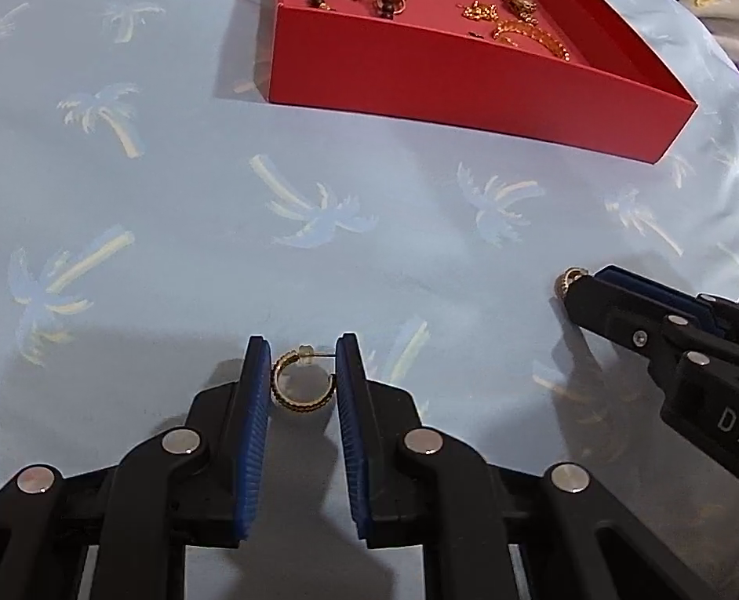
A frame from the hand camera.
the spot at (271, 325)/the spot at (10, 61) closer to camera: the spot at (271, 325)
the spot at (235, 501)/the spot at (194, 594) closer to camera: the spot at (235, 501)
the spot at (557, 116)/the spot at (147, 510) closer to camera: the spot at (147, 510)
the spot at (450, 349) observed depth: 154 millimetres
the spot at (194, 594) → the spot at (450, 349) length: 104 millimetres
